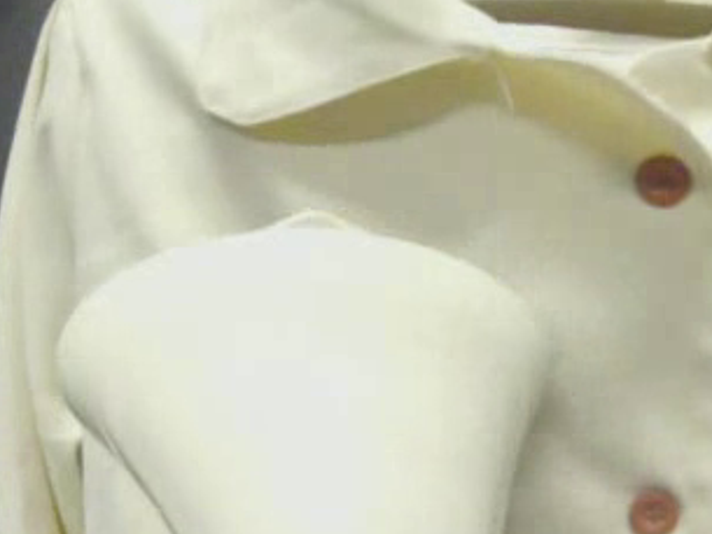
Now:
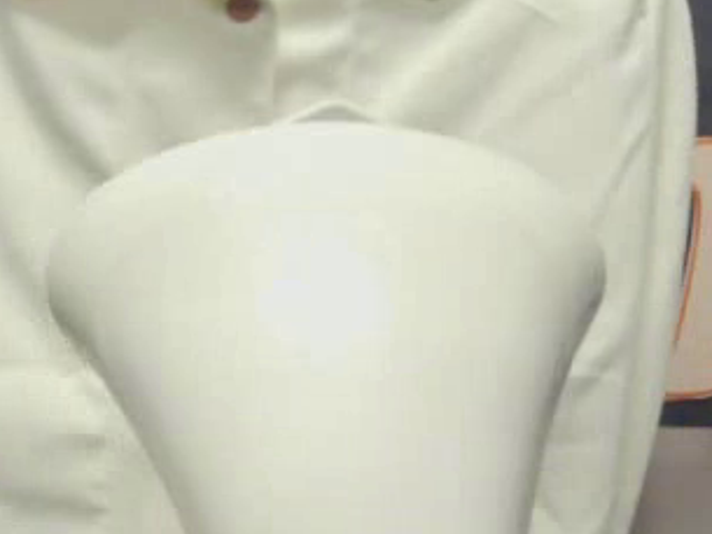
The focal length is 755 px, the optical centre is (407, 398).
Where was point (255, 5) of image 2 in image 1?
[685, 178]
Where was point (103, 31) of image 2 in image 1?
[432, 213]
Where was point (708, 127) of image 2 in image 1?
out of view
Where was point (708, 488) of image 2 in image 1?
out of view
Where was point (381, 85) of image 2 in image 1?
out of view
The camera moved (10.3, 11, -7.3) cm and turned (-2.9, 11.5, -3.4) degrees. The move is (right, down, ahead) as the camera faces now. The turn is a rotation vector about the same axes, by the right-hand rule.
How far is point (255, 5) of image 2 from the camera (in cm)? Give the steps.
In image 1: (685, 178)
Lens distortion: too large to triangulate
Estimated depth ~ 26.0 cm
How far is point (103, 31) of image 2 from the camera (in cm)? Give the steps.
In image 1: (432, 213)
Lens distortion: too large to triangulate
Estimated depth ~ 25.7 cm
